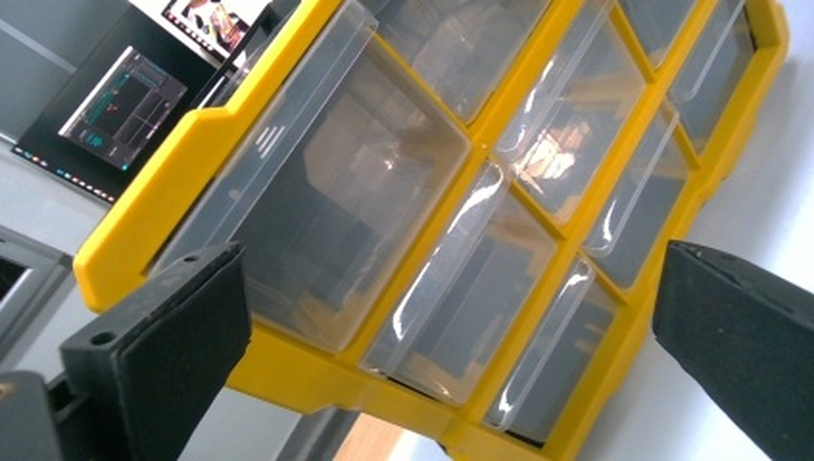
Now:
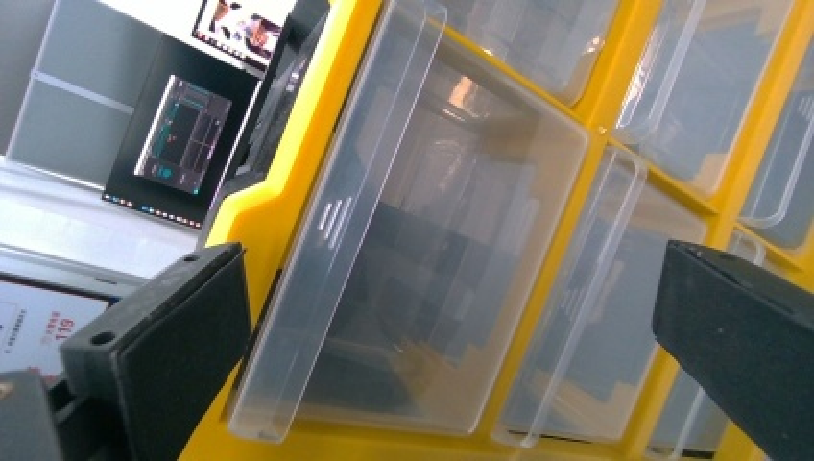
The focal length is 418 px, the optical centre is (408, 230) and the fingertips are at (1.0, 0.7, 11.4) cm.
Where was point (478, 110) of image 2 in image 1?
[404, 121]
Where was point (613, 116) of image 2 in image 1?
[494, 139]
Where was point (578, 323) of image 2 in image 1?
[436, 306]
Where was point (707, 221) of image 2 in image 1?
[558, 244]
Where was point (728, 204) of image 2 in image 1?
[574, 233]
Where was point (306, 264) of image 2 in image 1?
[241, 166]
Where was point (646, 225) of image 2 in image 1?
[515, 240]
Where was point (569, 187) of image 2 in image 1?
[451, 181]
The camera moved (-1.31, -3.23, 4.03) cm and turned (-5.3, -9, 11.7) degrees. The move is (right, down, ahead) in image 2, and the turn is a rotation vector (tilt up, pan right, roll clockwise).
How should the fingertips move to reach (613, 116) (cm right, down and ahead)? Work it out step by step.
In image 1: (494, 139)
Lens distortion: small
With the camera's turn undone = (494, 139) rotated by (5.3, 9, -11.7) degrees = (542, 69)
Parallax in x = 542 - 613 = -71 px
Pixels from centre = 542 - 408 = 134 px
Depth = (focal length * move right - pixels from centre * move ahead) / parallax = (418 * (-1.31) - 134 * 4.03) / (-71) = (-547.58 - 540.02) / (-71) = -1087.6 / (-71) = 15.3 cm
Right of the camera = (x - centre x) * depth / focal length = (613 - 408) * 15.3 / 418 = 7.5 cm
Down from the camera = (y - centre y) * depth / focal length = (116 - 230) * 15.3 / 418 = -4.2 cm
Offset = (right, down, depth) - fingertips = (7.5, -4.2, 15.3) - (1.0, 0.7, 11.4) = (6.5, -4.9, 3.9) cm
Between the fingers? no
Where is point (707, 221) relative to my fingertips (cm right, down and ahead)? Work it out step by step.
In image 1: (558, 244)
Lens distortion: small
With the camera's turn undone = (558, 244) rotated by (5.3, 9, -11.7) degrees = (633, 165)
Parallax in x = 633 - 707 = -74 px
Pixels from centre = 633 - 408 = 225 px
Depth = (focal length * move right - pixels from centre * move ahead) / parallax = (418 * (-1.31) - 225 * 4.03) / (-74) = (-547.58 - 906.75) / (-74) = -1454.33 / (-74) = 19.7 cm
Right of the camera: about 14.3 cm
Down from the camera: about -0.4 cm
Offset = (right, down, depth) - fingertips = (14.3, -0.4, 19.7) - (1.0, 0.7, 11.4) = (13.3, -1.1, 8.3) cm
Between the fingers? no
